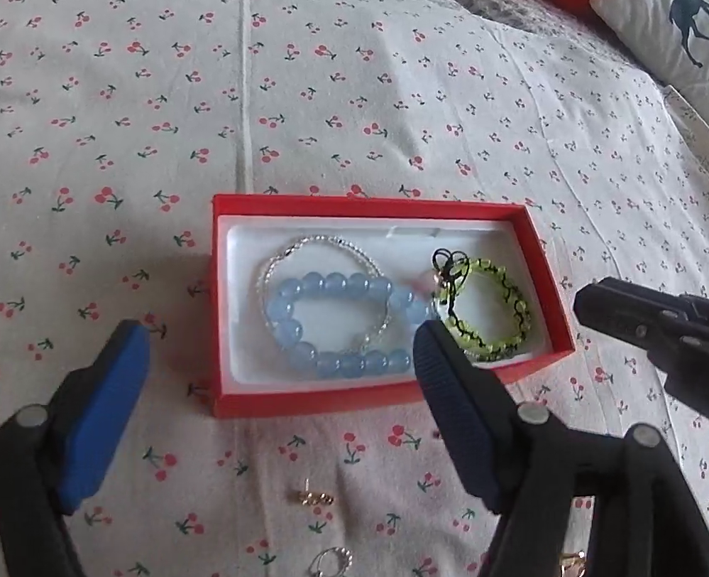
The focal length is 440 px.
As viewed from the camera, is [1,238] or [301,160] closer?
[1,238]

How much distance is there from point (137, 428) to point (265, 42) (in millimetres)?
302

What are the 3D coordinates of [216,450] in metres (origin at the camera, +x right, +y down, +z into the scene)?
(-0.060, 0.077, 0.186)

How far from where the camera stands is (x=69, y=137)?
23.6 cm

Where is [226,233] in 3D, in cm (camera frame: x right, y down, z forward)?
(-5.8, -2.5, 19.3)

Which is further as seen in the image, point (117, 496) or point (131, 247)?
point (131, 247)

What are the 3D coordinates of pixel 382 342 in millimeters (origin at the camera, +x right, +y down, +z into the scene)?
(13, 25, 202)

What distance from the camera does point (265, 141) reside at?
282 mm

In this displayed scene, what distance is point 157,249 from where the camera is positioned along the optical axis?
220 millimetres

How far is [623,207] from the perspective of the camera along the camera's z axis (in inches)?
15.06

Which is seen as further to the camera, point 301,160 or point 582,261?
point 582,261

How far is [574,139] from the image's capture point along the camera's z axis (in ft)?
1.344

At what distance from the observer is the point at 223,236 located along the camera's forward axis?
192 millimetres

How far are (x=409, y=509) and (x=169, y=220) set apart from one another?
203mm

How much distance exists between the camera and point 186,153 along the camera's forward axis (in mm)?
256

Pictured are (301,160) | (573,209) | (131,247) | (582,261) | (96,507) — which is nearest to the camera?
(96,507)

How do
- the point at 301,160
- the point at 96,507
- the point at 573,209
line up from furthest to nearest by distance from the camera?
the point at 573,209
the point at 301,160
the point at 96,507

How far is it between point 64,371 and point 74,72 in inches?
9.17

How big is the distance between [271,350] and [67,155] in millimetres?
191

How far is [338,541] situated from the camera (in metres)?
0.182

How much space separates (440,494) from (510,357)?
7.8 centimetres

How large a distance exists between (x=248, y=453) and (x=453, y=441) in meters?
0.126

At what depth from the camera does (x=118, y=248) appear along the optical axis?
0.214 metres
